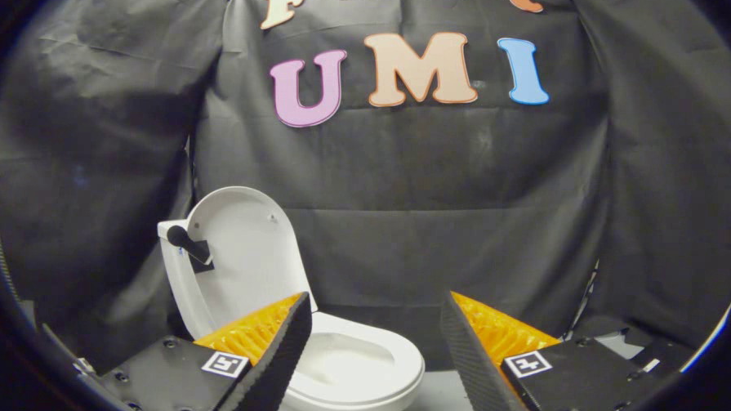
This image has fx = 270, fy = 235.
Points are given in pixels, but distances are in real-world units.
[request] What's the spatial distance between the point at <191, 160> and the point at <532, 254>? Tell me briefly.
[reply] The distance is about 126.9 cm.
[request] For the point at <324, 359> and the point at <357, 13>, whose distance to the camera is larger? Tell me briefly.
[reply] Farther: the point at <357, 13>
[request] Measure how far the point at <357, 13> and the point at <423, 167> are from each other. Tell me briefly.
[reply] Around 67.8 cm, point to point.
